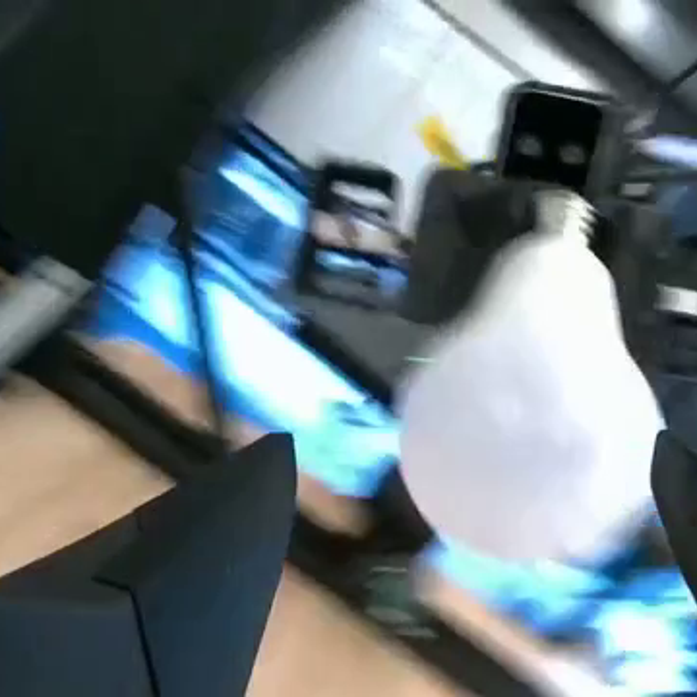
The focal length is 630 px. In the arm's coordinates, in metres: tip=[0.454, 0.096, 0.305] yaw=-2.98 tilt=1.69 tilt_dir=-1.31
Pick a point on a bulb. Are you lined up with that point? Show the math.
Bulb: at (566, 403)
Going straight down, the gripper lands: below the picture
Gap right in the picture: about 0.012 m
Gap up in the picture: about 0.015 m
Picture right, in the arm's axes = (cos(yaw), sin(yaw)) = (cos(-2.98), sin(-2.98)) = (-0.987, -0.161)
Picture up, in the arm's axes = (-sin(yaw), cos(yaw)) = (0.161, -0.987)
Move = gap right * picture right + gap up * picture up = 0.012 * (-0.987, -0.161) + 0.015 * (0.161, -0.987) = (-0.009, -0.017) m
Target = tip + move = (0.454, 0.096) + (-0.009, -0.017) = (0.445, 0.079) m
Length of the move = sqrt((-0.009)^2 + (-0.017)^2) = 0.019 m
Lined up (within 0.02 m)? 0.019 < 0.02, so yes
